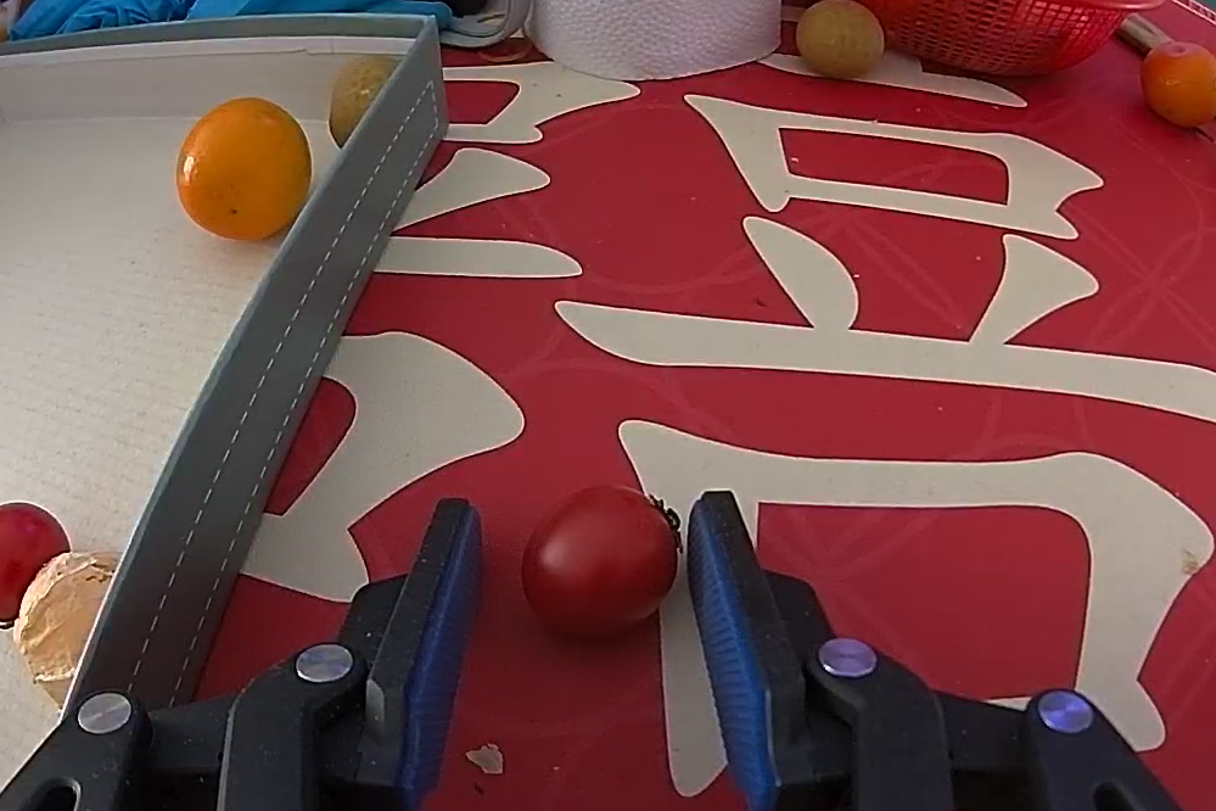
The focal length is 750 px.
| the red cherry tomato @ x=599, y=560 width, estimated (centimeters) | 2.4 |
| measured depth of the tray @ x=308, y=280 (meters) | 0.136 |
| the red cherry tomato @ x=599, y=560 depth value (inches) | 4.3 |
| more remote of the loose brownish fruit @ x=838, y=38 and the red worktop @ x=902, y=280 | loose brownish fruit |
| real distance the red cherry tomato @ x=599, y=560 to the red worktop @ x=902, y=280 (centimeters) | 10.3 |
